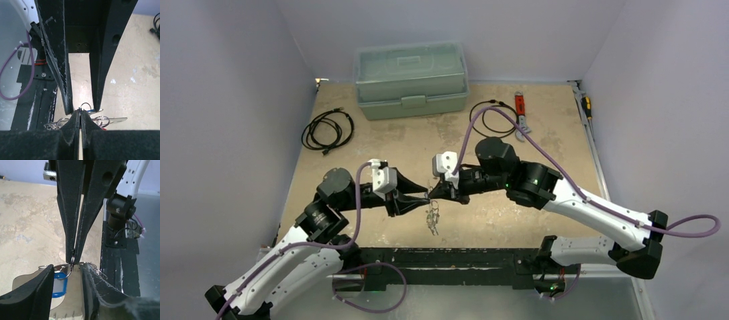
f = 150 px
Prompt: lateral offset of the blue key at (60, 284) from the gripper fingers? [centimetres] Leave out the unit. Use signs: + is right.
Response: -0.9

